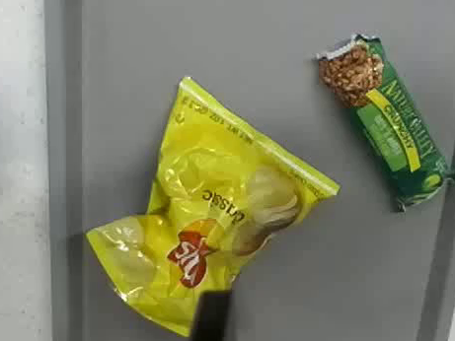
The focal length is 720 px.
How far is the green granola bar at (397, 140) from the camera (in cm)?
51.1
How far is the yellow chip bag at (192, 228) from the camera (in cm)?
48.6
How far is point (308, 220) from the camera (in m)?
0.537
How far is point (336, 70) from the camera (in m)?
0.479
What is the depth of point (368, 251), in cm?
55.2
